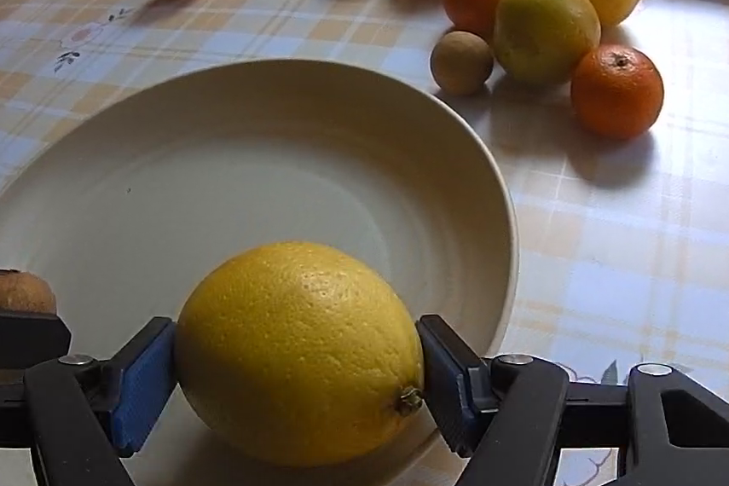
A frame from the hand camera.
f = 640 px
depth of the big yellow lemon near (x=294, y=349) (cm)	11.7
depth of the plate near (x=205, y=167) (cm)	26.4
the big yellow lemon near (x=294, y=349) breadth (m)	0.050
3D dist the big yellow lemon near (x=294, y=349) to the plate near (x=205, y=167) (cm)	15.6
